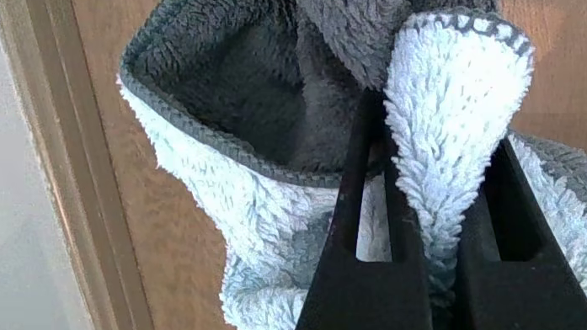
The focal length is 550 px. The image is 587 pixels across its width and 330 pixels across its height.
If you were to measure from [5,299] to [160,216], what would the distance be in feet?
0.503

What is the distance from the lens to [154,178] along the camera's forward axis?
593mm

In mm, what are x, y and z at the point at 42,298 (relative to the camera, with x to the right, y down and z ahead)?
(-238, 127, 579)

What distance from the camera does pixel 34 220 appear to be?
550mm

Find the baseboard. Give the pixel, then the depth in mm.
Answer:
[39,87], 511 mm

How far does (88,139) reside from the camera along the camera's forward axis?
0.573m

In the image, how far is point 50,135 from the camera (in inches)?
21.03

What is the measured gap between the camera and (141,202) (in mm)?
614

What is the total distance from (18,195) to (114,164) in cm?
9.5

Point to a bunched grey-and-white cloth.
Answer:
[341,62]

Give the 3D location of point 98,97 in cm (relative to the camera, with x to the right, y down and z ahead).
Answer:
(-18.5, -6.7, 55.5)

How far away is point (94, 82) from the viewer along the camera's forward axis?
548mm

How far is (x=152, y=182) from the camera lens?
59.8cm

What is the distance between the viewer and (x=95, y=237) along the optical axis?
615mm

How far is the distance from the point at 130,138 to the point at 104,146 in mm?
31

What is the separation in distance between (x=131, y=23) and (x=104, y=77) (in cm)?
6.5
